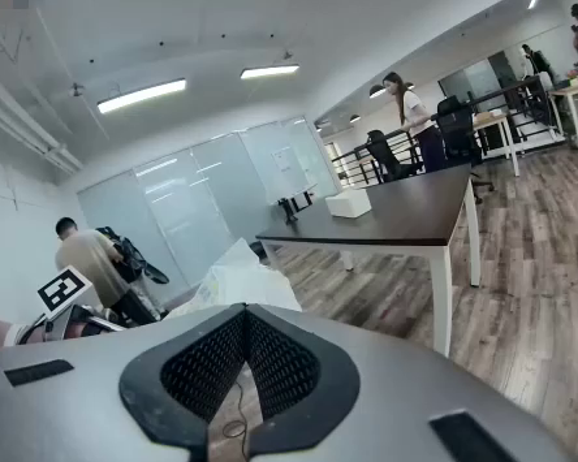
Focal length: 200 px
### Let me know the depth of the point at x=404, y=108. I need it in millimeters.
1651

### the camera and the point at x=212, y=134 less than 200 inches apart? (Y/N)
Y

